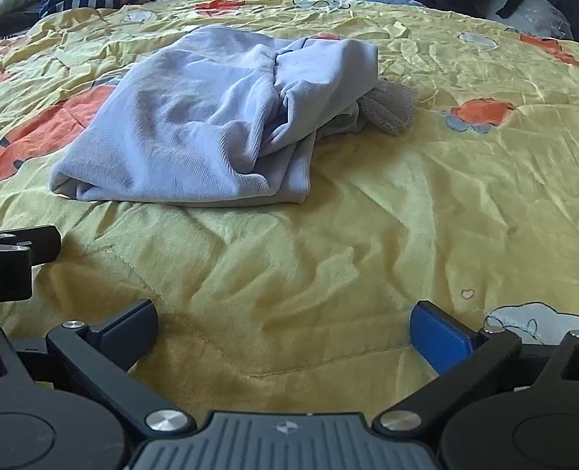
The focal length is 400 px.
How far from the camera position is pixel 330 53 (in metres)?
0.240

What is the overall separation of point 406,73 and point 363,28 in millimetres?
195

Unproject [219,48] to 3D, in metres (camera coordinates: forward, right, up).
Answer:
(0.322, -0.061, 0.164)

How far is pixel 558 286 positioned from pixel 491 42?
48.1 cm

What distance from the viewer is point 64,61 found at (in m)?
0.418

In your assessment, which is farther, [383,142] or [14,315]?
[383,142]

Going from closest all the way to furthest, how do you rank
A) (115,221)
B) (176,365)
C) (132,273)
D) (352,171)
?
(176,365) → (132,273) → (115,221) → (352,171)

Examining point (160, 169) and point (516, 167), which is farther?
point (516, 167)

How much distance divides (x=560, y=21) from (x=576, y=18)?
0.225 meters

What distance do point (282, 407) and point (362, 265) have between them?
2.76 inches

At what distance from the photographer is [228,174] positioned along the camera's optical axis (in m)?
0.175

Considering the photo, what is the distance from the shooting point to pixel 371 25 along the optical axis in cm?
51.0

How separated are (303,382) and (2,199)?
214mm

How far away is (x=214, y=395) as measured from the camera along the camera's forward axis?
0.413ft

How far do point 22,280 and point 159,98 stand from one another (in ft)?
0.500

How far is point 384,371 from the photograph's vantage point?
0.134m

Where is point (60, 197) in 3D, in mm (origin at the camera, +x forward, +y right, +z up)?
(204, -133, 20)

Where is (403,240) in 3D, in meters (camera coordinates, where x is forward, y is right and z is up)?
(0.178, 0.052, -0.003)

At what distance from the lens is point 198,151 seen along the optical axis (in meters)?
0.194

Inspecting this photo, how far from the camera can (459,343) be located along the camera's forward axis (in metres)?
0.102

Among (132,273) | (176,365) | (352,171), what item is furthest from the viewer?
(352,171)

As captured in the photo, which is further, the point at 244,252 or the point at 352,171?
the point at 352,171

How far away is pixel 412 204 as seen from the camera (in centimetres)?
19.7
